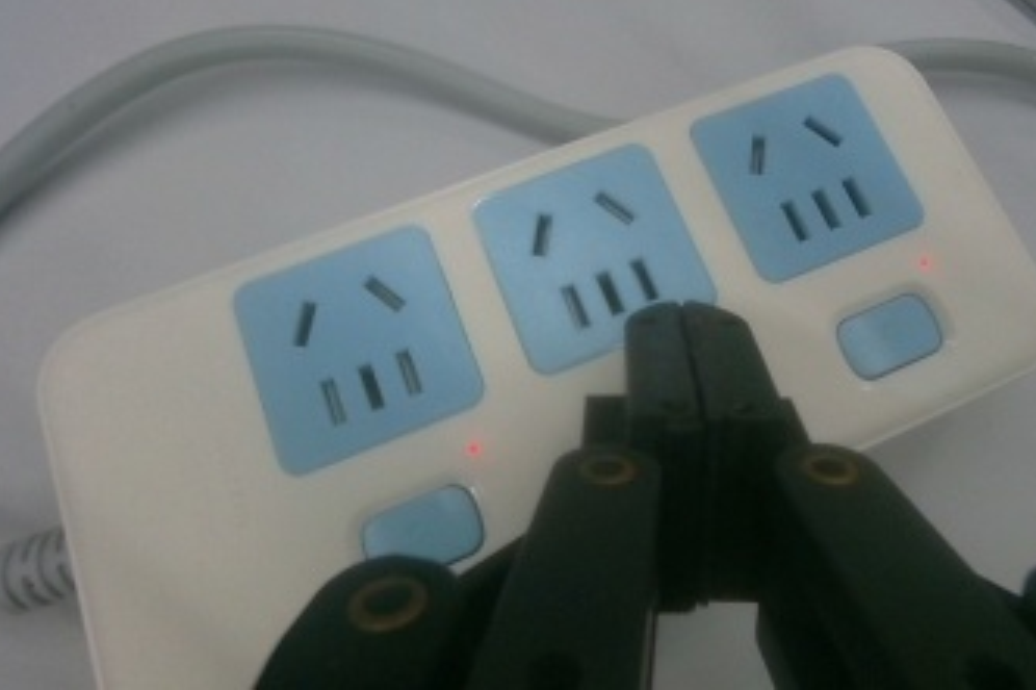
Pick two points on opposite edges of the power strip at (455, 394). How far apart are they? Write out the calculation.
True size ≈ 16.5 cm
Edge pixels: (72, 538), (990, 194)
Apparent size = √((990 - 72)² + (538 - 194)²) = 980 px
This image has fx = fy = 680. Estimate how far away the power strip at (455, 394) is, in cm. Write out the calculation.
Distance = focal length · true size / apparent size = 680 · 16.5 / 980 = 11.4 cm
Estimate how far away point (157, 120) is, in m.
0.15
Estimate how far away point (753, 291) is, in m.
0.12
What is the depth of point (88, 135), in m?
0.15
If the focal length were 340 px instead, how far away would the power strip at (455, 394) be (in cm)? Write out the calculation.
Distance = focal length · true size / apparent size = 340 · 16.5 / 980 = 5.7 cm
